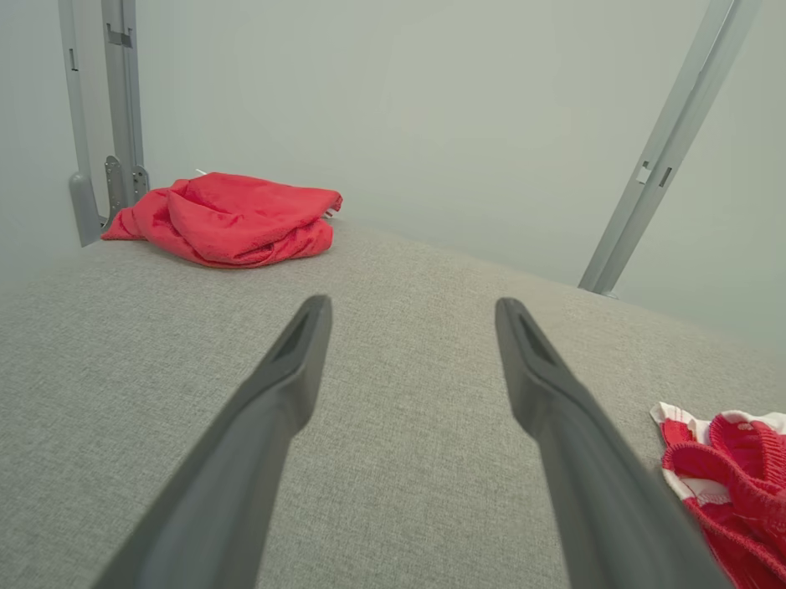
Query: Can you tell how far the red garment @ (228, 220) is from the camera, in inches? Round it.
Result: It's roughly 15 inches from the lens.
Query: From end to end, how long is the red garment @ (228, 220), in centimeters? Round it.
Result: I make the red garment @ (228, 220) about 19 centimeters.
